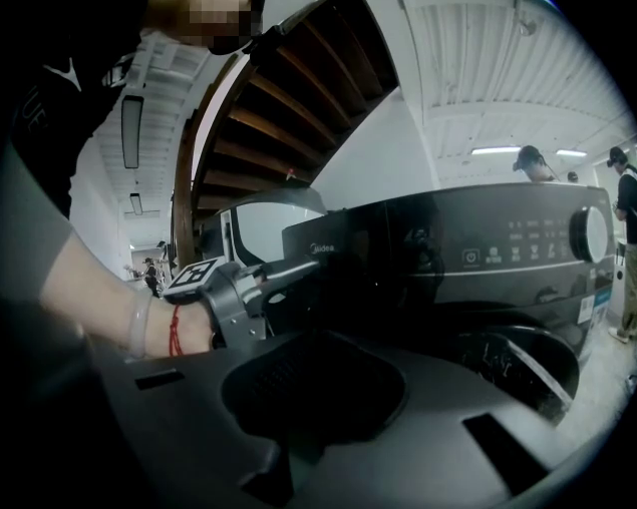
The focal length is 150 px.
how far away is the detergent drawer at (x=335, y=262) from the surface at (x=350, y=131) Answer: 1.915 m
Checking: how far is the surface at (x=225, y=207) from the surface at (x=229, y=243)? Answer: 0.170 m
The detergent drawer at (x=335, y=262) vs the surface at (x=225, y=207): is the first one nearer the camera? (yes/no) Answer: Yes
